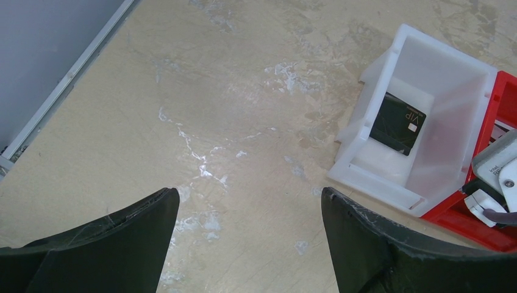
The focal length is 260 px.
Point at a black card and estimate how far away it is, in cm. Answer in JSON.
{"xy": [399, 120], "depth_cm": 34.3}
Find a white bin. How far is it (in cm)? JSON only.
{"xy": [431, 75], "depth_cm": 32.4}
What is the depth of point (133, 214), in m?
0.098
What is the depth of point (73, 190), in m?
0.300
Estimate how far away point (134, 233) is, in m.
0.096
